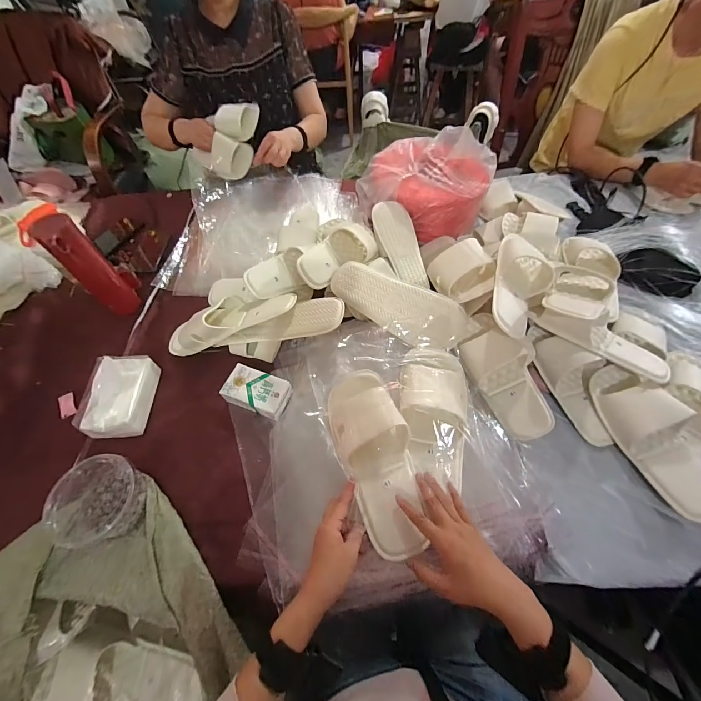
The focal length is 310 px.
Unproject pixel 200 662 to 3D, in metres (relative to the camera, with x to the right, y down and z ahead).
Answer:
(-0.198, 0.411, 0.413)

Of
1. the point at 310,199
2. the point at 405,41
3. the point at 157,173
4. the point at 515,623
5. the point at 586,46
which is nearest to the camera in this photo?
the point at 515,623

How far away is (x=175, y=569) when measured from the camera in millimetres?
433

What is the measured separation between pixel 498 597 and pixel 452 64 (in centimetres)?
239.4

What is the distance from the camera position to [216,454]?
535mm

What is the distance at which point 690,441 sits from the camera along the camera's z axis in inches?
19.03

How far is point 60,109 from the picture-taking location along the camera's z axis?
1246mm

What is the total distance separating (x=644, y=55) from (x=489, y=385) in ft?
2.968

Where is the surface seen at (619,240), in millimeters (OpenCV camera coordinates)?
(578, -237, 672)

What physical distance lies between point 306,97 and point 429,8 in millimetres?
1501

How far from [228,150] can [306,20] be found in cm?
140.8

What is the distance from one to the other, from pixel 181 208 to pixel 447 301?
0.777m

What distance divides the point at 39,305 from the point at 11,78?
1284mm

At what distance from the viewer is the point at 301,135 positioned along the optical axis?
2.961 ft

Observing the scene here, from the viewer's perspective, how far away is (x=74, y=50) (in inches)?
45.33

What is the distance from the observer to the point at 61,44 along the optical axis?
1150mm

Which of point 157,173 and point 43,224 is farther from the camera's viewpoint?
point 157,173

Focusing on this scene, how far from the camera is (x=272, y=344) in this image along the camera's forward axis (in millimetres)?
591

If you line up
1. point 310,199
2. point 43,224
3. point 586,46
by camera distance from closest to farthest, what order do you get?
point 43,224 < point 310,199 < point 586,46

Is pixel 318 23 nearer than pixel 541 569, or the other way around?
pixel 541 569

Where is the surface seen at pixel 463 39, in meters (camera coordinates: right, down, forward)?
(0.594, -1.637, 1.646)

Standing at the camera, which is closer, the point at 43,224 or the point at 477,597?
the point at 477,597

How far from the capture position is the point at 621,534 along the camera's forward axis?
448 millimetres
